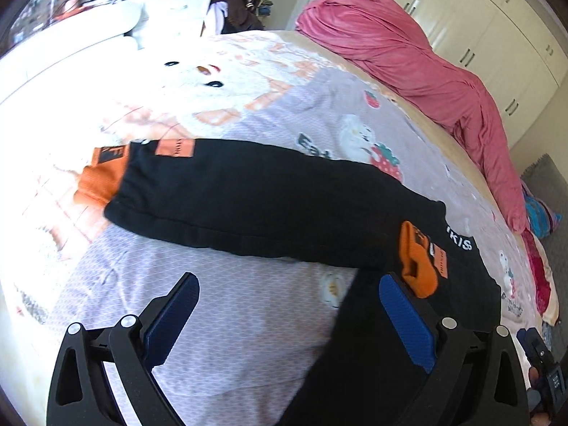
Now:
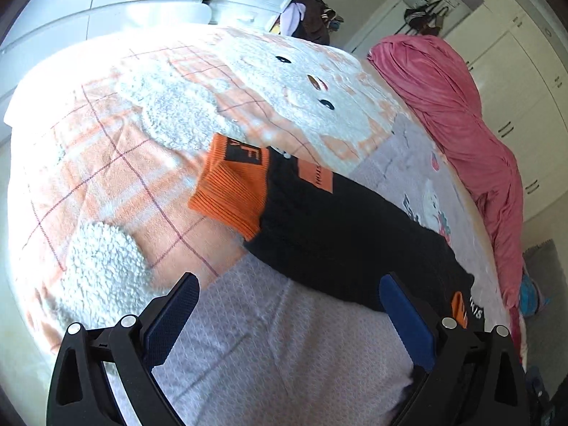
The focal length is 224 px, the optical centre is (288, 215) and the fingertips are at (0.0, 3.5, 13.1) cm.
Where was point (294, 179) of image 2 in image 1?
[150, 157]
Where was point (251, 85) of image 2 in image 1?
[133, 98]
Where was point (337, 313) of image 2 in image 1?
[186, 260]
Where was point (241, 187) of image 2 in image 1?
[102, 178]
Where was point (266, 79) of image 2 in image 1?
[148, 87]
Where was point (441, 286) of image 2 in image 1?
[382, 220]
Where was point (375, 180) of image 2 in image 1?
[256, 131]
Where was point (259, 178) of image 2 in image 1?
[119, 167]
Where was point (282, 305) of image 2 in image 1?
[127, 256]
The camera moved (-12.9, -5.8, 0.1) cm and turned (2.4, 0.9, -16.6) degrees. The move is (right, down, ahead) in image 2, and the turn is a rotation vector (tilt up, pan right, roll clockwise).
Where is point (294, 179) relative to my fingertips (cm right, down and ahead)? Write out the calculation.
Match in image 1: (150, 157)
Lens distortion: too large to triangulate
Depth by eye: about 19.5 cm
Right of the camera = (x - centre x) * depth / focal length = (294 - 288) * 19.5 / 224 = 0.5 cm
Down from the camera = (y - centre y) * depth / focal length = (179 - 215) * 19.5 / 224 = -3.1 cm
Offset = (right, down, depth) - fingertips = (0.5, -3.1, 19.5) - (0.0, 3.5, 13.1) = (0.5, -6.6, 6.4) cm
Would closing now pinch that exact spot? no
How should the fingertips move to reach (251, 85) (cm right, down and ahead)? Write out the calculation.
Match in image 1: (133, 98)
Lens distortion: too large to triangulate
Depth by eye: about 24.0 cm
Right of the camera: about -4.5 cm
Down from the camera: about -16.1 cm
Offset = (right, down, depth) - fingertips = (-4.5, -16.1, 24.0) - (0.0, 3.5, 13.1) = (-4.5, -19.6, 10.9) cm
Would closing now pinch that exact spot? no
